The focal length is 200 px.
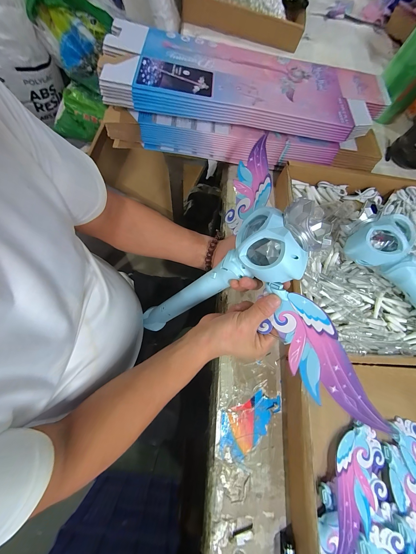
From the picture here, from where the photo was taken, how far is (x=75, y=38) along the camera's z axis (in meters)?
0.763

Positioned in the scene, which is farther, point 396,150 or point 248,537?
point 396,150

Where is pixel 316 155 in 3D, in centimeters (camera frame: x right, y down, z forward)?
(23.7, -26.6, 44.9)

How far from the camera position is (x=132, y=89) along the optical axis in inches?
14.12

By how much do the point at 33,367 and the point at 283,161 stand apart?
0.550 metres

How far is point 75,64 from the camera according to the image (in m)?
0.777

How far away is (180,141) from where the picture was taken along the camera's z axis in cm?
42.9

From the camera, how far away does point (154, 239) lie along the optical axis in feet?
1.125

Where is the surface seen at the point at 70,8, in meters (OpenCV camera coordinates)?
(-0.470, -0.921, 0.701)

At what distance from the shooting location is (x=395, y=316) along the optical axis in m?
0.382

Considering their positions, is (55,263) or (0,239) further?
(55,263)

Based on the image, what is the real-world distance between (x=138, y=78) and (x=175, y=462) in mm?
1199

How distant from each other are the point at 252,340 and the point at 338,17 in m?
1.149

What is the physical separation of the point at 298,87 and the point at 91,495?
133.9cm

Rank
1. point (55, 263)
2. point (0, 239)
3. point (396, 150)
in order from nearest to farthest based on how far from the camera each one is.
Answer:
1. point (0, 239)
2. point (55, 263)
3. point (396, 150)

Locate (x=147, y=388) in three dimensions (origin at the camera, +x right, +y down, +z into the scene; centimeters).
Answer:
(-7.5, 13.9, 25.3)

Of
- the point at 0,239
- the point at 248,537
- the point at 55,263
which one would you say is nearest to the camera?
the point at 0,239

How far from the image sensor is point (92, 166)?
290mm

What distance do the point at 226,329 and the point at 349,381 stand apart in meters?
0.133

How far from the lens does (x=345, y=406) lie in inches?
7.84

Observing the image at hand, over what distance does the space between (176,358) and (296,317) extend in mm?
157

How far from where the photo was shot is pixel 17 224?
176 mm

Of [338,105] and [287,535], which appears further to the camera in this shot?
[338,105]
